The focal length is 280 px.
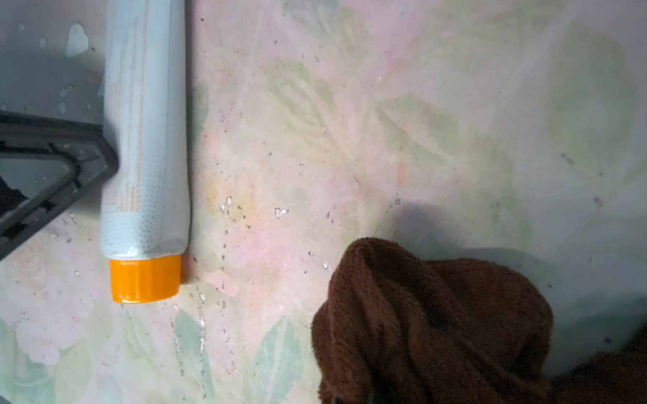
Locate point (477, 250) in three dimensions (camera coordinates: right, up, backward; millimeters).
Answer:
(59, -18, -102)

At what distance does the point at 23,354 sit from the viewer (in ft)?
0.742

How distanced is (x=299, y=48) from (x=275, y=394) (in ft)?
0.507

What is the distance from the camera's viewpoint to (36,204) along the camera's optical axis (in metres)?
0.130

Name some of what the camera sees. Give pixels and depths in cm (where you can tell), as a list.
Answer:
- crumpled brown cloth (446,334)
- orange cap (145,279): 14.5 cm
- tube (145,118): 14.5 cm

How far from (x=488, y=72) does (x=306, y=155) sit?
7.8 cm

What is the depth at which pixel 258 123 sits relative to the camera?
141mm

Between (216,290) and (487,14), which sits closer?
(487,14)

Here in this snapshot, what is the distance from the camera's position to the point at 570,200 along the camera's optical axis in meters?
0.090

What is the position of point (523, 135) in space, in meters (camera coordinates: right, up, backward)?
(0.072, 0.022, -0.096)

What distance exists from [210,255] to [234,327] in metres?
0.038

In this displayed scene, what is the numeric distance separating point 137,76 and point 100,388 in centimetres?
18.5

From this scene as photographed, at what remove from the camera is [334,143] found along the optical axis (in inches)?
4.93

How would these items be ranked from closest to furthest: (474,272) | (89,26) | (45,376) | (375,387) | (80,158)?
(375,387), (474,272), (80,158), (89,26), (45,376)

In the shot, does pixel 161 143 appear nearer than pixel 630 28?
No

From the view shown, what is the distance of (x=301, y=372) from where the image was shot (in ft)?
0.433

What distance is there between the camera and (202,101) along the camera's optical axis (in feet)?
0.506

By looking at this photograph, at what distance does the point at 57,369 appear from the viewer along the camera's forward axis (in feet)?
0.689
